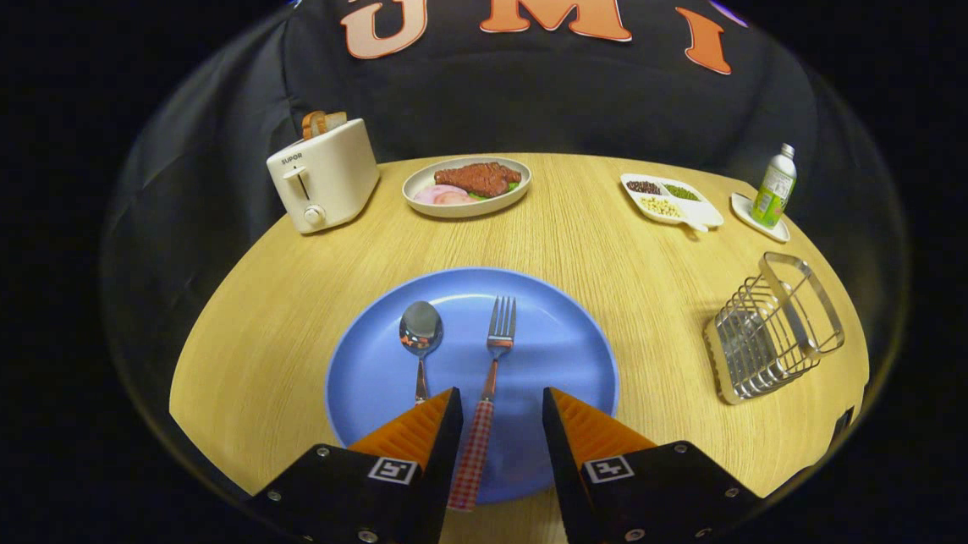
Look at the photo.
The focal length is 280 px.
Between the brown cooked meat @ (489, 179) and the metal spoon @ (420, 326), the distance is 12 inches.
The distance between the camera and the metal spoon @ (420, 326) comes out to 9 inches.
